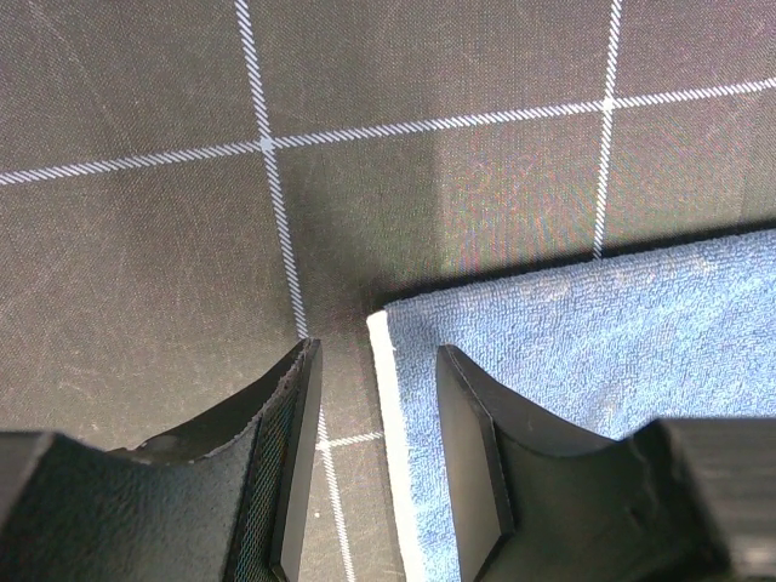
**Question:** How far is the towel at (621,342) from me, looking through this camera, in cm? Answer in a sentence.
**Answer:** That's 17.0 cm.

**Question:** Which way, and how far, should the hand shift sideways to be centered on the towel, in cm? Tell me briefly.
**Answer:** 8.7 cm right to line up with the towel.

